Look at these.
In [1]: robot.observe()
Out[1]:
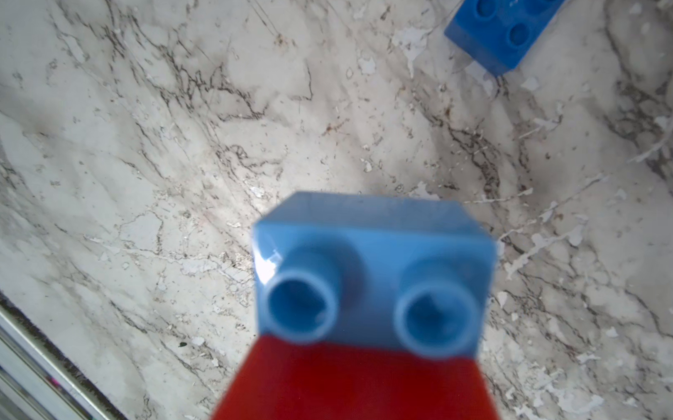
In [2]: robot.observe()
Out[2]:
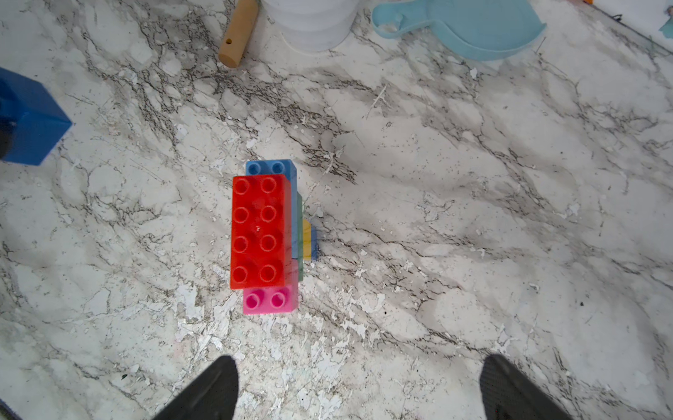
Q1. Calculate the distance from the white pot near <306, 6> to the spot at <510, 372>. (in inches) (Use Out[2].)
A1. 11.6 in

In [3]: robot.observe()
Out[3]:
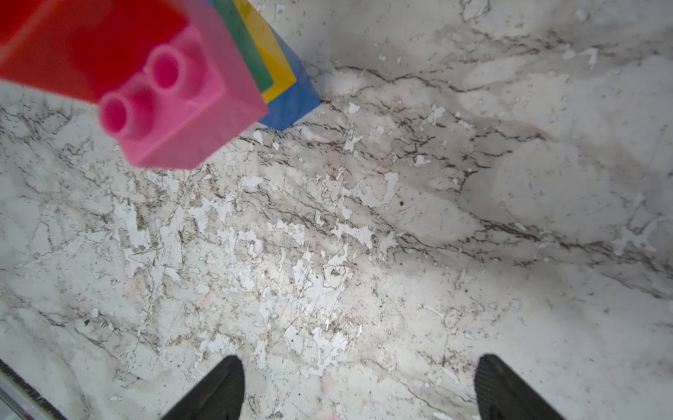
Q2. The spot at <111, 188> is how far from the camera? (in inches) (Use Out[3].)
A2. 8.8 in

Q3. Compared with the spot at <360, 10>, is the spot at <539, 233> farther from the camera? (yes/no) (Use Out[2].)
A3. no

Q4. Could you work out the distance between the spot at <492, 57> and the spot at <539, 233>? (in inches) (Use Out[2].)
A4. 7.5 in

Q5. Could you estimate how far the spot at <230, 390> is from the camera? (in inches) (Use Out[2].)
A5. 3.7 in

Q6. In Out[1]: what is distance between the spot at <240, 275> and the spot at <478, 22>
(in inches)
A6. 6.7 in

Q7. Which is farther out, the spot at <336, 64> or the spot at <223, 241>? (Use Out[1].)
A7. the spot at <223, 241>

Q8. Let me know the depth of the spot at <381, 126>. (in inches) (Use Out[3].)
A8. 6.5 in

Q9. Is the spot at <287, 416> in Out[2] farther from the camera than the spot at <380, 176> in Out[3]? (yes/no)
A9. yes

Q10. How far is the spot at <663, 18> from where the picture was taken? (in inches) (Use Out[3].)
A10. 5.0 in

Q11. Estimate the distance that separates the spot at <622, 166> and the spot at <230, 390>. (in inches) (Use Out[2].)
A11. 16.4 in

